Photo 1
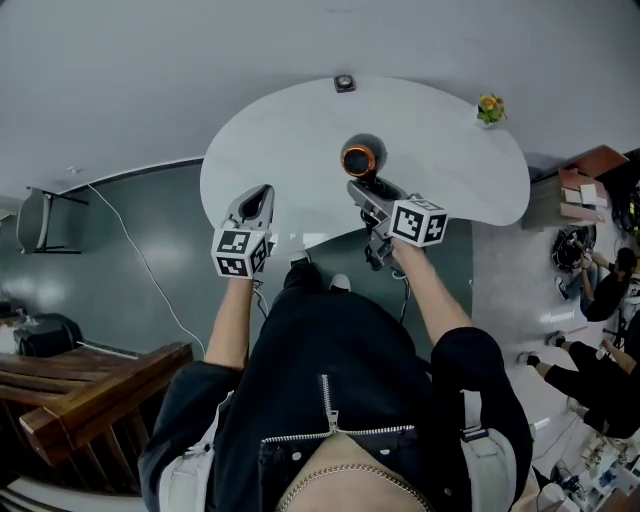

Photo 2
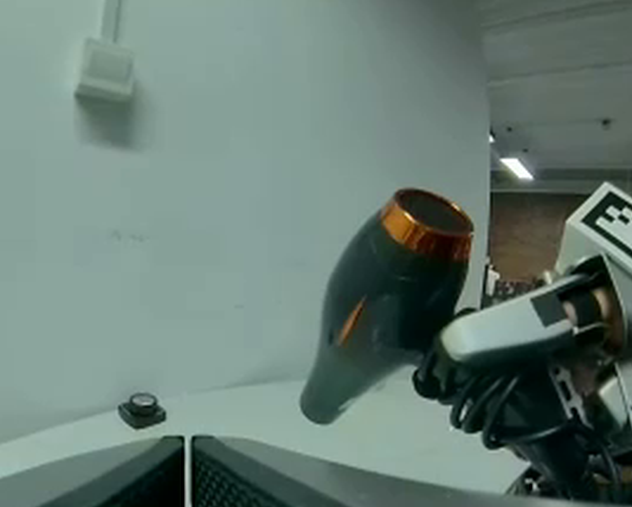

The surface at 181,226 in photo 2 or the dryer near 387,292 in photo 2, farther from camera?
The surface at 181,226 in photo 2
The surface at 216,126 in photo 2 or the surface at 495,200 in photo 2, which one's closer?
The surface at 216,126 in photo 2
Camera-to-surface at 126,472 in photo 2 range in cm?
7.2 cm
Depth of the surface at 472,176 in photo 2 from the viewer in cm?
166.4 cm
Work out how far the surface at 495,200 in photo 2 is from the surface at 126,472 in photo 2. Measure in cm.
532.4 cm
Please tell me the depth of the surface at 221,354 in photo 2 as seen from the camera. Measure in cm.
66.0 cm
